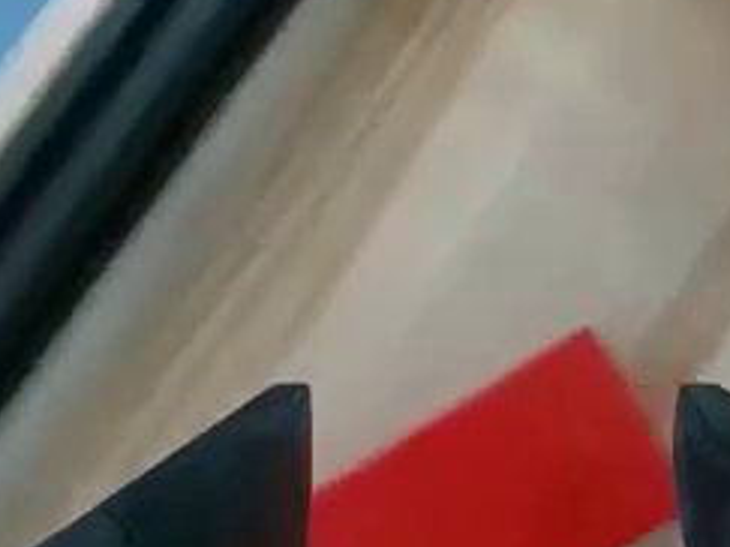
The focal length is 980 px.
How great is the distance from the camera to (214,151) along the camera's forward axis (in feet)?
0.587

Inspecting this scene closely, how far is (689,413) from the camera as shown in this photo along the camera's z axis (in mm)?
100

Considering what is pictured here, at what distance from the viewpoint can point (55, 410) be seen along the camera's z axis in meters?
0.175

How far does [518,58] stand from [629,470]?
7.3 centimetres

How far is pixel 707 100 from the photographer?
0.525 ft

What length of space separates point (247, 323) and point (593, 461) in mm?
64

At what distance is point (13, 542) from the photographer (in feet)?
0.563

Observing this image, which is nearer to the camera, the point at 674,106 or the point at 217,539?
the point at 217,539

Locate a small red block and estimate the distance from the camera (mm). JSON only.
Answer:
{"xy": [482, 512], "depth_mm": 143}

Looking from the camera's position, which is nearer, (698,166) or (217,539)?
(217,539)

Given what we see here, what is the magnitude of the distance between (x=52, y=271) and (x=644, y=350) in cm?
10.1

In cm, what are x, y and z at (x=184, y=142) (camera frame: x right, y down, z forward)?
(-3.2, -2.4, 17.9)

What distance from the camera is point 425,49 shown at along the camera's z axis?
174 mm

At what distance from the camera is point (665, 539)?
147mm

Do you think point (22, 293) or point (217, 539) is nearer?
point (217, 539)

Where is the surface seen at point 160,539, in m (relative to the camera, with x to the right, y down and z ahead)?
(-0.014, 0.019, 0.070)

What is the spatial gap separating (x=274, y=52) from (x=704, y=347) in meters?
0.092

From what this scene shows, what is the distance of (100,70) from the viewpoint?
0.168m
